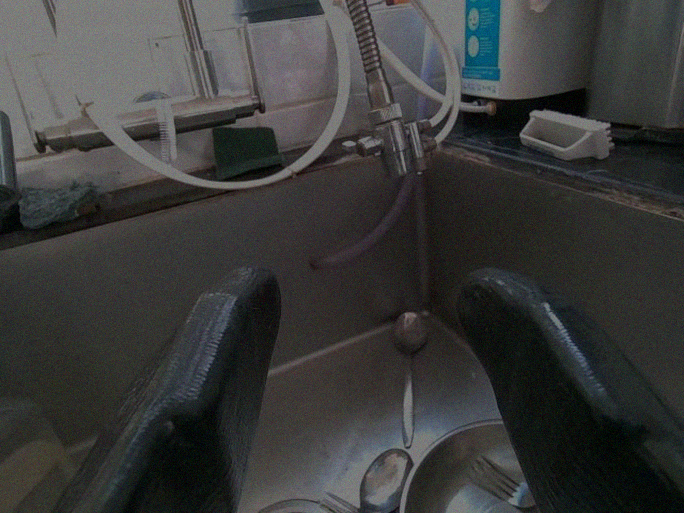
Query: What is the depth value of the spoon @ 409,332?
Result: 48.8 centimetres.
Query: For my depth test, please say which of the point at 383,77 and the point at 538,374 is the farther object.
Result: I think the point at 383,77.
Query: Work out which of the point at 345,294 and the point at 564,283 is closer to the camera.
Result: The closer one is the point at 564,283.
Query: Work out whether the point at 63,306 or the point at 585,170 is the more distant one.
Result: The point at 63,306 is the more distant one.
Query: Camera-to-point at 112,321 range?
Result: 38.6 centimetres or so.
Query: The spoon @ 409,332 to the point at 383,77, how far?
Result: ~29.1 centimetres
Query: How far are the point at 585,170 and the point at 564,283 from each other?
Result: Somewhere around 8.5 centimetres.
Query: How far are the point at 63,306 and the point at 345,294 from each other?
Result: Around 26.8 centimetres.
